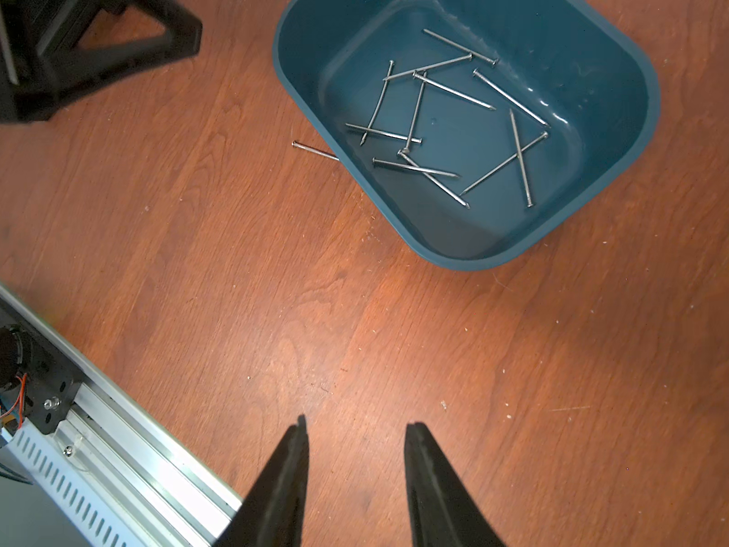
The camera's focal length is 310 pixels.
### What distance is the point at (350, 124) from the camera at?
274 millimeters.

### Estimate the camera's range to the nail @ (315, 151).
282 millimeters.

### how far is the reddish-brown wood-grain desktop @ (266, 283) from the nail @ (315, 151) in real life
123 millimeters.

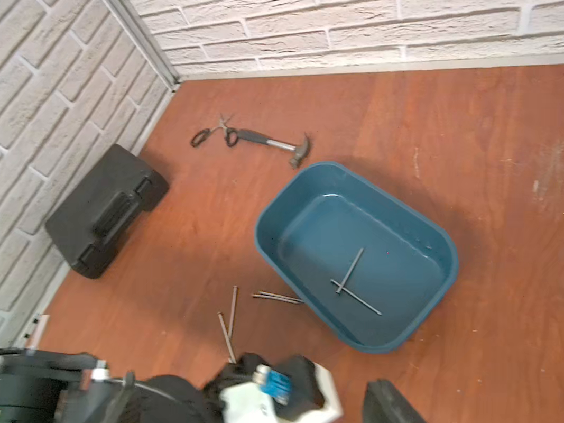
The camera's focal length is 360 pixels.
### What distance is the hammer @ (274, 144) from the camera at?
658 millimeters.

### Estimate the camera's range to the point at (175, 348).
539 millimeters.

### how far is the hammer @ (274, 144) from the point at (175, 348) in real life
365 millimeters.

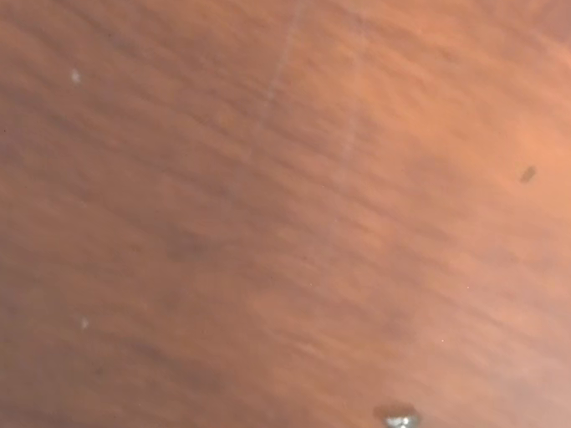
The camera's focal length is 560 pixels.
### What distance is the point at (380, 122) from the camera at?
108 millimeters.

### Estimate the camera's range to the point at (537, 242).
98 millimeters.

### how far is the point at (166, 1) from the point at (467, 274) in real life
76 millimeters.

